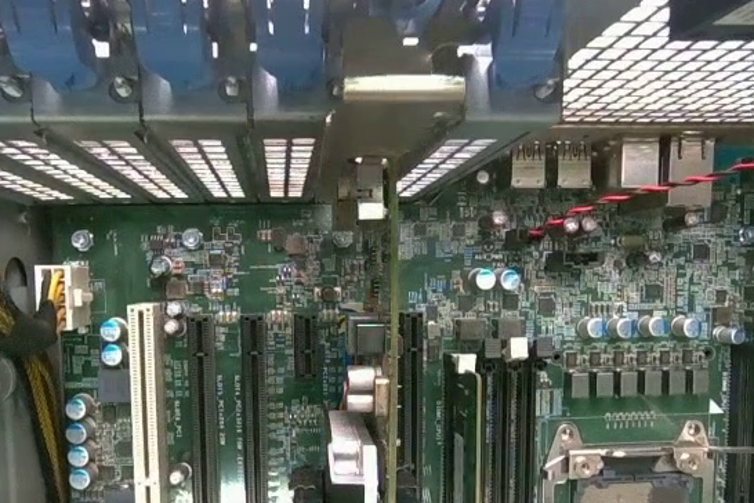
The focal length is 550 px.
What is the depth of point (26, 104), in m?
0.10
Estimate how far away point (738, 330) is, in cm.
22.0
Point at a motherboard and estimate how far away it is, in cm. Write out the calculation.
Position in the image: (564, 348)
Edges: (63, 344), (728, 386)
Size in the image = sqrt((728 - 63)^2 + (386 - 344)^2) = 666 px
Physical size: about 27.5 cm
Depth = focal length * physical size / size in the image = 550 * 27.5 / 666 = 22.7 cm
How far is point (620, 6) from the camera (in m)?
0.10
